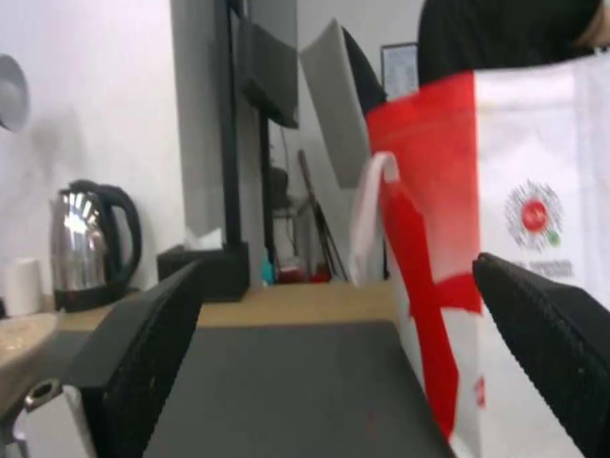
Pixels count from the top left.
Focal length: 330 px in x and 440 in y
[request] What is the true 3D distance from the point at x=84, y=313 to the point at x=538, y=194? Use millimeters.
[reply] Looks like 915 millimeters.
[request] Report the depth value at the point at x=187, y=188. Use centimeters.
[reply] I'd estimate 93 centimeters.
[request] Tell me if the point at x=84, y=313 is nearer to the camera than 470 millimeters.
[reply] no
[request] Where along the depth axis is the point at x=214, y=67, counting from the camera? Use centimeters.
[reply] It's roughly 106 centimeters from the lens.
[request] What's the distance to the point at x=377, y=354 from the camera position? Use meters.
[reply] It's roughly 0.54 meters from the lens.
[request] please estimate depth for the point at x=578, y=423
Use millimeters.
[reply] That's 77 millimeters.
